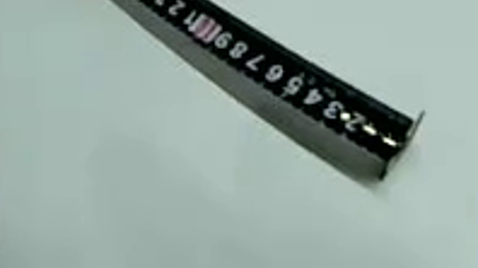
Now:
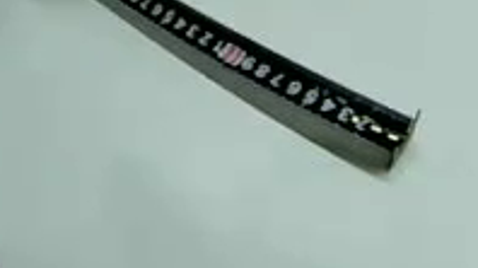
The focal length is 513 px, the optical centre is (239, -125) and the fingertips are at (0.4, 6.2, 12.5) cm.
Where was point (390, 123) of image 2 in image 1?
[387, 124]
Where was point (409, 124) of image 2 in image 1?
[409, 127]
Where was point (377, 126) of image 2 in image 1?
[371, 127]
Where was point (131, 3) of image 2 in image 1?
out of view
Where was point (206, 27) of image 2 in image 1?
out of view
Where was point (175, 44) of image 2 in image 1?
[142, 13]
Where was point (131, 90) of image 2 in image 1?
[104, 64]
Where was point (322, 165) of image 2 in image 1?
[303, 168]
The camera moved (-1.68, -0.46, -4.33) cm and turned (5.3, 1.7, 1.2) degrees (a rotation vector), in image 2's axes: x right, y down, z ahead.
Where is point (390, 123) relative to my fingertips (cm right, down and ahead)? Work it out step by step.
In image 1: (387, 124)
Lens distortion: too large to triangulate
Depth ≈ 21.0 cm
Right of the camera ≈ 7.0 cm
Down from the camera ≈ 11.4 cm
Offset = (right, down, depth) - fingertips = (7.0, 11.4, 21.0) - (0.4, 6.2, 12.5) = (6.6, 5.2, 8.5) cm
Is that point where the fingertips would close? no
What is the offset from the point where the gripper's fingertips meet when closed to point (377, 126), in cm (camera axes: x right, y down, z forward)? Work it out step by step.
In image 1: (371, 127)
Lens distortion: too large to triangulate
Depth ≈ 21.0 cm
Right of the camera ≈ 6.4 cm
Down from the camera ≈ 11.6 cm
Offset = (right, down, depth) - fingertips = (6.4, 11.6, 21.0) - (0.4, 6.2, 12.5) = (6.0, 5.4, 8.5) cm
Is that point where the fingertips would close? no
